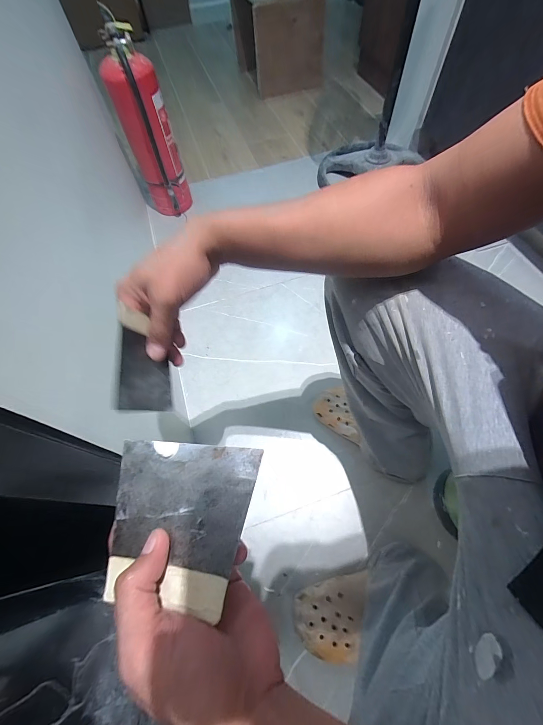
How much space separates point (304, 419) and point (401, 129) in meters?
1.141

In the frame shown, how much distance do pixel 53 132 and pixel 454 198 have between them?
4.127 ft

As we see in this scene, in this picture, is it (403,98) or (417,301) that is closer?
(417,301)

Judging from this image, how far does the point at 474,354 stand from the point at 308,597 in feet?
1.679

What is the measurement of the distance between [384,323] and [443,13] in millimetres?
1081

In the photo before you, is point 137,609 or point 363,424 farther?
point 363,424

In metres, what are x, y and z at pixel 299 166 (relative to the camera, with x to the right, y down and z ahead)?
(0.111, -0.779, 1.178)

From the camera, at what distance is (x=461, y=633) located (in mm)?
221

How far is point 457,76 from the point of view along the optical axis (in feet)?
2.891

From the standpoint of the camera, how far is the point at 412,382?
1.143 ft

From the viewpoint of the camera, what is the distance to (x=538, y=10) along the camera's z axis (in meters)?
0.681

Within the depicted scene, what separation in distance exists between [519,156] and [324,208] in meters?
0.143

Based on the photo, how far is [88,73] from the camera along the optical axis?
0.841 metres

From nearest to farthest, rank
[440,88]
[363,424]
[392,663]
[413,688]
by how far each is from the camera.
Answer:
[413,688]
[392,663]
[363,424]
[440,88]

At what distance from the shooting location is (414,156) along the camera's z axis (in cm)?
111.8

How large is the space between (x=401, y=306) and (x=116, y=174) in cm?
122.6

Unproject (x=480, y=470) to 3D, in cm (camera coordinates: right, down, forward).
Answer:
(18.2, 9.4, 26.1)

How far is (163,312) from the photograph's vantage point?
11.49 inches

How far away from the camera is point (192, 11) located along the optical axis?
6.216ft

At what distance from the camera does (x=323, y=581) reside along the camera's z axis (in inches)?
22.32

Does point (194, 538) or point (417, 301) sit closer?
point (194, 538)

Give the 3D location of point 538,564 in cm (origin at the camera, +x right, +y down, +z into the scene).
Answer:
(18.9, 14.2, 21.2)

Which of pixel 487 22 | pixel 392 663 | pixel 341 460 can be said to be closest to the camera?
pixel 392 663
